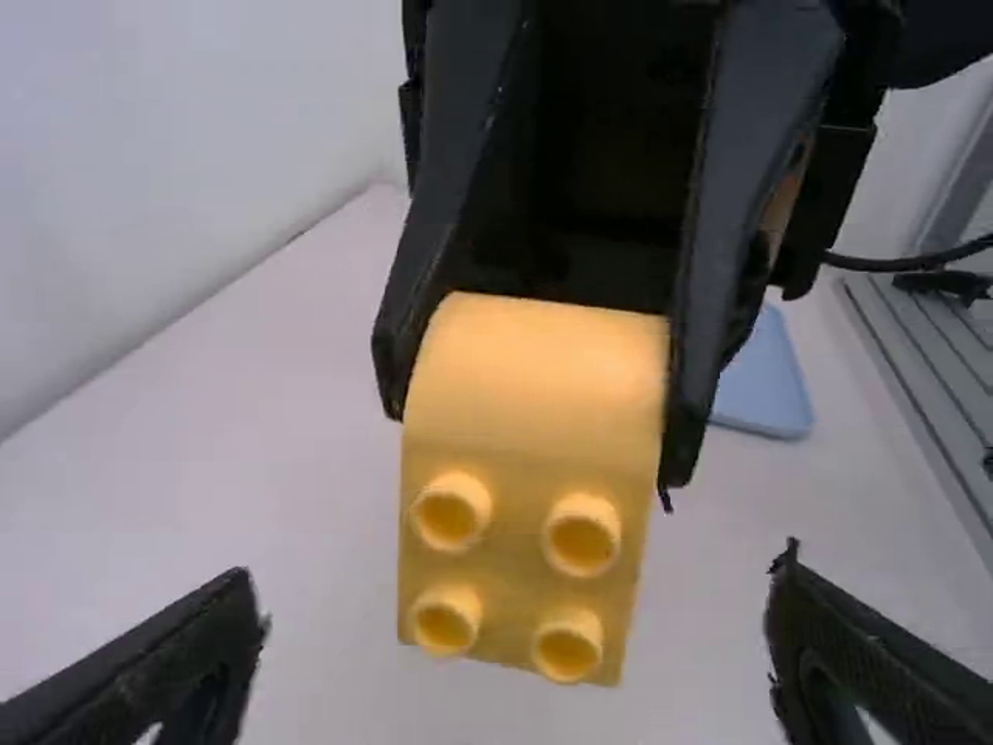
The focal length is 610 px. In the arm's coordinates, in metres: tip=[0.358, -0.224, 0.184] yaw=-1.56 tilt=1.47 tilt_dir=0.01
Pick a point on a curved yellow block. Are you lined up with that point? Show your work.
Curved yellow block: pixel (536, 390)
Going straight down, the gripper lands at: (512, 598)
Error right in the image ≈ 0.000 m
Error up in the image ≈ 0.002 m
Image right, in the arm's axes = (cos(yaw), sin(yaw)) = (cos(-1.56), sin(-1.56)) = (0.011, -1.000)
Image up, in the arm's axes = (-sin(yaw), cos(yaw)) = (1.000, 0.011)
Move = error right * image right + error up * image up = 0.000 * (0.011, -1.000) + 0.002 * (1.000, 0.011) = (0.002, 0.000) m
Target = tip + move = (0.358, -0.224) + (0.002, 0.000) = (0.360, -0.224) m
Distance to move = sqrt(0.002^2 + 0.000^2) = 0.002 m
Lined up (within 0.02 m)? 0.002 < 0.02, so yes
